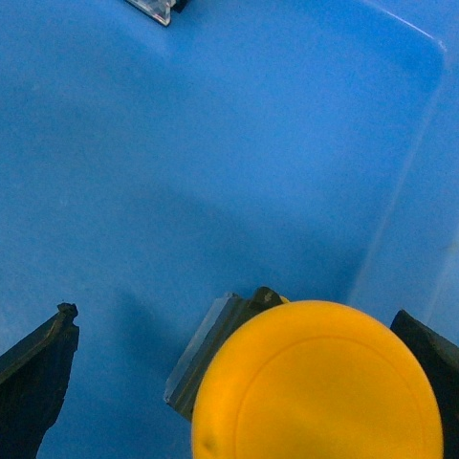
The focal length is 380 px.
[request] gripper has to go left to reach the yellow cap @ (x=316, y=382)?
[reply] No
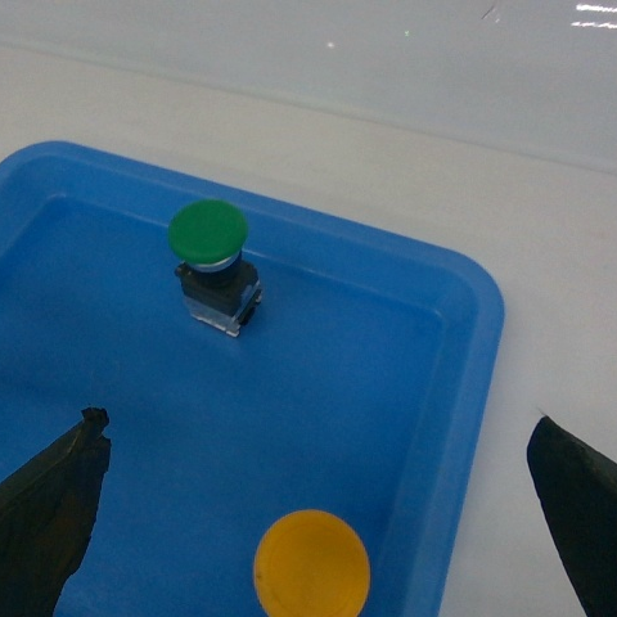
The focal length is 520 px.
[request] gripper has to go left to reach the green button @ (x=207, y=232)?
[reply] Yes
